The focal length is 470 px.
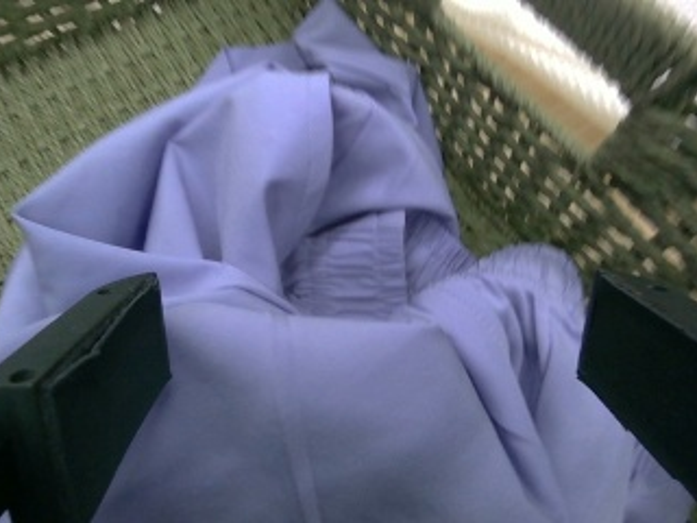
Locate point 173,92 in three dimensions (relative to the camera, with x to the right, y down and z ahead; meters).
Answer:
(-0.085, -0.082, 0.224)

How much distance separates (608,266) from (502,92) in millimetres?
73

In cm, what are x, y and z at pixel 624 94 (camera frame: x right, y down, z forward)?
(7.6, -4.6, 13.3)

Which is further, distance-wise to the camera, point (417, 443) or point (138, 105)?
point (138, 105)

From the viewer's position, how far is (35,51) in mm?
221

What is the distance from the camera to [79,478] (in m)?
0.059

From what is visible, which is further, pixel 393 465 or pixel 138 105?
pixel 138 105

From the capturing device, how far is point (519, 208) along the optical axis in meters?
0.195

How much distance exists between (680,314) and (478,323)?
55 millimetres

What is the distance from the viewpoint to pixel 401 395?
0.100 meters

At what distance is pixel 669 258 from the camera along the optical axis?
5.89 inches

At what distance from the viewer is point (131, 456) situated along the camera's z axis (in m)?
0.089

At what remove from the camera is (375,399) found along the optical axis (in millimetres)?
99

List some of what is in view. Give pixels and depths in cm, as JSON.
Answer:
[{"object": "purple garment", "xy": [301, 186], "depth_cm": 13.2}]

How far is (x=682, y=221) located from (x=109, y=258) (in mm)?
156

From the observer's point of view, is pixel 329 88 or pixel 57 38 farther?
pixel 57 38

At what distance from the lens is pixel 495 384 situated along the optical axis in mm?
120

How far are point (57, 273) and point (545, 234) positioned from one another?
0.554 ft
